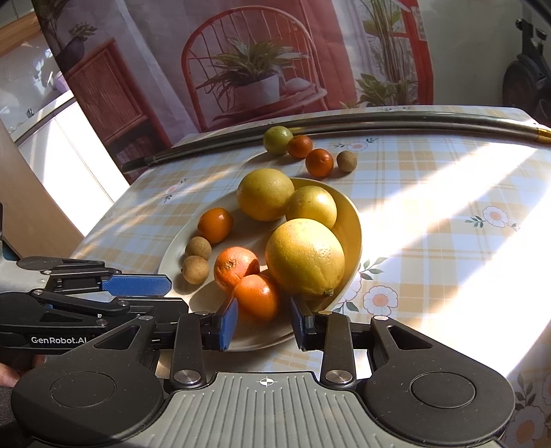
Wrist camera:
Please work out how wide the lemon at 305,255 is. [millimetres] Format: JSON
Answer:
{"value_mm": 55}
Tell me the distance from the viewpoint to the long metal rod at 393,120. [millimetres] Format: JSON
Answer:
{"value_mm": 327}
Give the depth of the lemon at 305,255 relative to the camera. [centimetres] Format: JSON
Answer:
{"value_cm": 16.5}
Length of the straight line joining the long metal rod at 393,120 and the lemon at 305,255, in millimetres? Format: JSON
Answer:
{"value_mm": 306}
